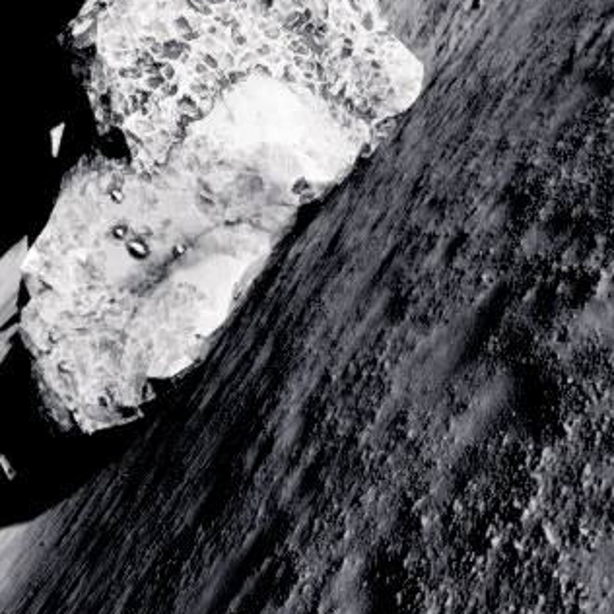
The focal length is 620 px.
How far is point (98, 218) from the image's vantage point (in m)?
15.7

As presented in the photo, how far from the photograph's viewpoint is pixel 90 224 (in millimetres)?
15746

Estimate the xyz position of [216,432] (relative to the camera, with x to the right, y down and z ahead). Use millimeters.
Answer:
(-1775, 2500, 11945)

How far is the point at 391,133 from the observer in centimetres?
1751

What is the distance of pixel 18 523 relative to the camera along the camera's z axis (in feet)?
81.3

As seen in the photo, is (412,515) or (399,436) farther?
(399,436)

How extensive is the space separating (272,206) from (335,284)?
3514 millimetres

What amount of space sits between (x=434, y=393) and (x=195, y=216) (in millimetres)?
10072

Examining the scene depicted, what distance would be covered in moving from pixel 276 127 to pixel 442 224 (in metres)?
5.87

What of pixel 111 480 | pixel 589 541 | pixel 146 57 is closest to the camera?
pixel 589 541

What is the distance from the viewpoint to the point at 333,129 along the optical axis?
15704 mm

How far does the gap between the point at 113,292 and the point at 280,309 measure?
4.68m

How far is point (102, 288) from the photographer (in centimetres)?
1612

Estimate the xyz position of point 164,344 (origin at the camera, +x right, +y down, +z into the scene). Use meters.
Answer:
(-3.52, 1.01, 15.31)

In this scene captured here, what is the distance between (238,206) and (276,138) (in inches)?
70.6

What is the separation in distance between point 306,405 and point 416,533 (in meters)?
4.26

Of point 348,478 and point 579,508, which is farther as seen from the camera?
point 348,478

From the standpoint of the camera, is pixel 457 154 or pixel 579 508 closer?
pixel 579 508

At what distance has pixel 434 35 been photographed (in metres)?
21.2

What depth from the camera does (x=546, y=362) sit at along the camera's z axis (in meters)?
5.50

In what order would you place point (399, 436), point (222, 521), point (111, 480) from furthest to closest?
point (111, 480) > point (222, 521) > point (399, 436)

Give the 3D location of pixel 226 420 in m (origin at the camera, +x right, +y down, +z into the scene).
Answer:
(-1.58, 2.27, 11.95)

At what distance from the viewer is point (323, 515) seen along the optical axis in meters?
6.51
